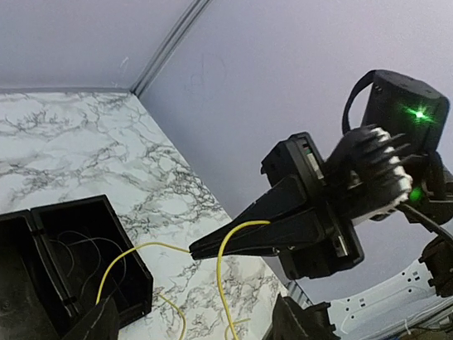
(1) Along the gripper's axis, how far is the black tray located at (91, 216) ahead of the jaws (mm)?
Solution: around 274 mm
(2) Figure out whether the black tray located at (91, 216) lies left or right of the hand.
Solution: left
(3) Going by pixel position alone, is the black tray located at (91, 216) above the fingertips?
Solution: yes
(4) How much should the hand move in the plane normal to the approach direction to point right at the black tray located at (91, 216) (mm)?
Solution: left by 158 mm / down by 149 mm
